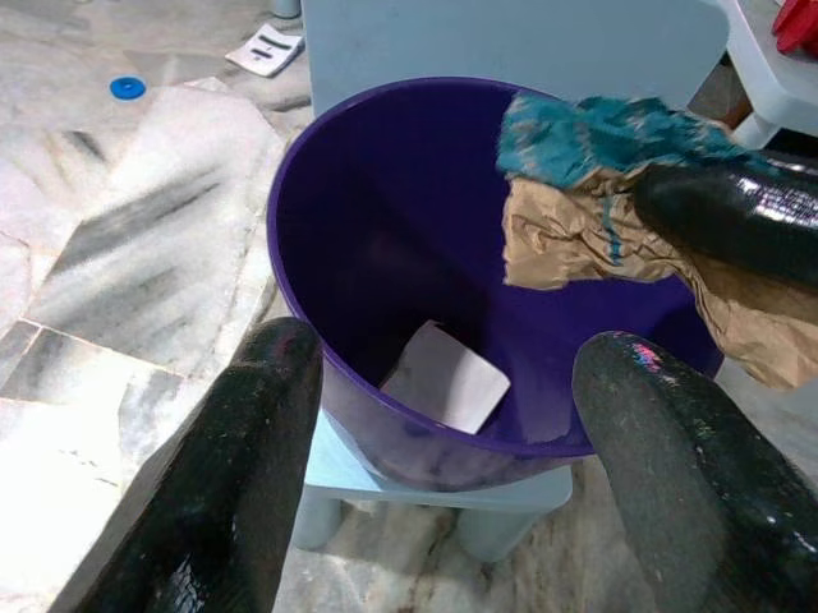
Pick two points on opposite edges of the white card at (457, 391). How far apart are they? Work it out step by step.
Actual size: about 11.5 cm
Opposite edges: (403, 353), (490, 414)
Size in pixels = sqrt((490 - 403)^2 + (414 - 353)^2) = 106 px
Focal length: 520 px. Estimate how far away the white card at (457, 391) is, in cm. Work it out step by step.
Distance = focal length * actual size / size in pixels = 520 * 11.5 / 106 = 56.4 cm
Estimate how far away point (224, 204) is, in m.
1.033
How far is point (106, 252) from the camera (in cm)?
93.7
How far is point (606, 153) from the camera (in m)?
0.197
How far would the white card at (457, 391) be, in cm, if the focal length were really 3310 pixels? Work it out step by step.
Distance = focal length * actual size / size in pixels = 3310 * 11.5 / 106 = 359.1 cm
